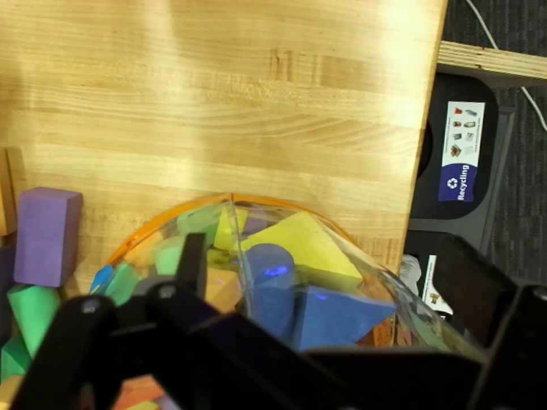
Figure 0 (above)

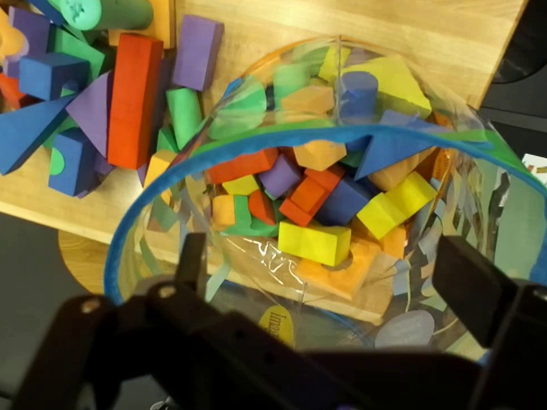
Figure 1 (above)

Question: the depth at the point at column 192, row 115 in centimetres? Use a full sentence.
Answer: Relative to the camera, the point at column 192, row 115 sits at a depth of 49.8 cm.

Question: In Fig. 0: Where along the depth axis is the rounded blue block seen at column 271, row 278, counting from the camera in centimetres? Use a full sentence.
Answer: The distance between the lens and the rounded blue block seen at column 271, row 278 is 29.9 cm.

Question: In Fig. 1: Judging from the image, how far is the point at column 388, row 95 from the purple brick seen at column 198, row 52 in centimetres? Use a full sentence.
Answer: The distance from the point at column 388, row 95 to the purple brick seen at column 198, row 52 is 21.3 cm.

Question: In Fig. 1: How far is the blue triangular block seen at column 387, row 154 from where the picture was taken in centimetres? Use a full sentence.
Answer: The blue triangular block seen at column 387, row 154 sits 41.7 cm from the camera.

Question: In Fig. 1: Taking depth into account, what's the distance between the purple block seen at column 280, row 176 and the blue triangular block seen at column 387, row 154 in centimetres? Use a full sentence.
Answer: Between the purple block seen at column 280, row 176 and the blue triangular block seen at column 387, row 154, the distance is 11.6 cm.

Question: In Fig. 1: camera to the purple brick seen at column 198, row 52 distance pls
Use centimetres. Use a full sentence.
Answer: The camera sees the purple brick seen at column 198, row 52 at a depth of 46.6 cm.

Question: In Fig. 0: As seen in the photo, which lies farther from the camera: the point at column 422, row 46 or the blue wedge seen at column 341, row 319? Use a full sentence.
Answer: Measured from the camera, the farther of the point at column 422, row 46 and the blue wedge seen at column 341, row 319 is the point at column 422, row 46.

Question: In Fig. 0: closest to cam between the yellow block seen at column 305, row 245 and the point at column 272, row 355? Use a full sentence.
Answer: Comparing the yellow block seen at column 305, row 245 with the point at column 272, row 355, the nearer to the camera is the point at column 272, row 355.

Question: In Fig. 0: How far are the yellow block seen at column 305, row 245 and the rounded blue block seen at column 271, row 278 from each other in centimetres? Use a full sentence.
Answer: The rounded blue block seen at column 271, row 278 lies at a distance from the yellow block seen at column 305, row 245 of about 4.5 cm.

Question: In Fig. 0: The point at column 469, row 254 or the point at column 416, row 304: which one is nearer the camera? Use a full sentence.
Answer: Of the point at column 469, row 254 and the point at column 416, row 304, the lower depth value goes to the point at column 469, row 254.

